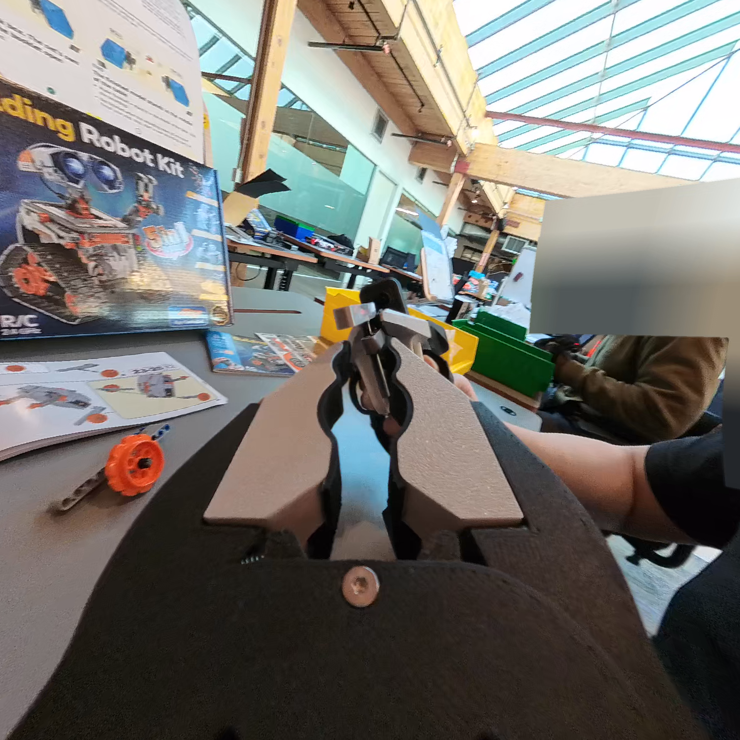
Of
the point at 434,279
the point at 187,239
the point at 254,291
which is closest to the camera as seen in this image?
the point at 187,239

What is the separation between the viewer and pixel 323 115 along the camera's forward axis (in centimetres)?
473.7

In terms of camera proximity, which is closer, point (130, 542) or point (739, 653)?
point (130, 542)

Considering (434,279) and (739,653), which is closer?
(739,653)

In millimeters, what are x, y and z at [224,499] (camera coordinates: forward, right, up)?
(68, -32, -28)

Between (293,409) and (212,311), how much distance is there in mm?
423

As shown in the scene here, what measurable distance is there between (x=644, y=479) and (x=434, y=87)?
19.628ft

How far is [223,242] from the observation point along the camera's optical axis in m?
0.460

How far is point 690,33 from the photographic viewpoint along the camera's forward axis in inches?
165.31

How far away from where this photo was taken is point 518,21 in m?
4.448

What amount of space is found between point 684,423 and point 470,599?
1022mm

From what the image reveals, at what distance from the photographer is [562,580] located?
0.177 feet

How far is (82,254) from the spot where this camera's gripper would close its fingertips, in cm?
35.2

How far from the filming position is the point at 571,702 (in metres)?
0.039

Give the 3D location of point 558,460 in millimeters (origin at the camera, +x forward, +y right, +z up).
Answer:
(328, 199, -96)

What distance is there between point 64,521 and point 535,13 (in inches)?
272.76

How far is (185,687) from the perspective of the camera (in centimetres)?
4.1

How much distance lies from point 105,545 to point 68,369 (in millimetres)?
207

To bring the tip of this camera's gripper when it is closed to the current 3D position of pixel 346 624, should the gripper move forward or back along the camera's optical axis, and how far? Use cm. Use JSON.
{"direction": "back", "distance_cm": 10.7}

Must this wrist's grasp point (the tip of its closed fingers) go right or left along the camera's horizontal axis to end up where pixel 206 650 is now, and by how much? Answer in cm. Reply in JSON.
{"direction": "left", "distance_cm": 2.2}

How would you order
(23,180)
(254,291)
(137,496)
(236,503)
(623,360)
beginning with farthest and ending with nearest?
(623,360)
(254,291)
(23,180)
(137,496)
(236,503)

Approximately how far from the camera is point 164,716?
3.8 centimetres

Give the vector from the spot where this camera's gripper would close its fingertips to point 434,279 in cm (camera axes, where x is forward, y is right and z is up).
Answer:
(128.2, 29.9, 40.5)

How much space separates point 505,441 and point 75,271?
42.4 cm

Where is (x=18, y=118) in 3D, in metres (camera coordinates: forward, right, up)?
(0.275, -0.311, 0.222)

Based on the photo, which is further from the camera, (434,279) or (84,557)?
(434,279)

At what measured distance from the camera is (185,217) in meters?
0.408
